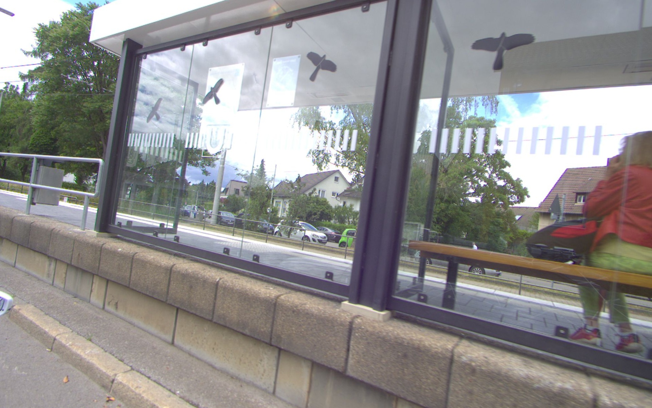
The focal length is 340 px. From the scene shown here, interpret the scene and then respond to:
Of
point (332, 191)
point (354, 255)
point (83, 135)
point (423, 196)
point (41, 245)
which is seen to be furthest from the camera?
point (332, 191)

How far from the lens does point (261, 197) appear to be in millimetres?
20119

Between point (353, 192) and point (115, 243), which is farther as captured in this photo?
point (353, 192)

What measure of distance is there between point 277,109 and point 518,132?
1.84 meters

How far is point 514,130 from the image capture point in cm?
191

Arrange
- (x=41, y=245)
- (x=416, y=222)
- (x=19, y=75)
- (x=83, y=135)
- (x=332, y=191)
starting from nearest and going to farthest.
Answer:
(x=416, y=222)
(x=41, y=245)
(x=83, y=135)
(x=19, y=75)
(x=332, y=191)

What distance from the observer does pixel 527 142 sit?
188 centimetres

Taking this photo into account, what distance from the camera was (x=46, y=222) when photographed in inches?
187

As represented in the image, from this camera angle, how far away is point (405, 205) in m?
2.19

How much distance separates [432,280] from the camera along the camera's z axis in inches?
170

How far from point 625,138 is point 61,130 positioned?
42600 millimetres

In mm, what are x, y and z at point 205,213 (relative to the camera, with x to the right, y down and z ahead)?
(-6182, 4, 17007)

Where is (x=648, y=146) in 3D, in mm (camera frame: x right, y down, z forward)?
(1802, -363, 1883)

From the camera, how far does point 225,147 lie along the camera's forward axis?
317 cm

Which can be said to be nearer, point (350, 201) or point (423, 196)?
point (423, 196)

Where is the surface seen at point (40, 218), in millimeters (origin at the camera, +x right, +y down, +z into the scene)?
(-4455, 79, 5202)

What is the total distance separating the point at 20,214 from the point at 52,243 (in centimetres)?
231

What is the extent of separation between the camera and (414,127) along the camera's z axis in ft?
7.26

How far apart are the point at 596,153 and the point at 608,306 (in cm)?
111

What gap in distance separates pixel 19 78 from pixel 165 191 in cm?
2142

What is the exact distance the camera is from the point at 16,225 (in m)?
4.67

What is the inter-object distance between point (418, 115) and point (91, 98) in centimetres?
3413

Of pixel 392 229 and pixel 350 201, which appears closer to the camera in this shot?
pixel 392 229
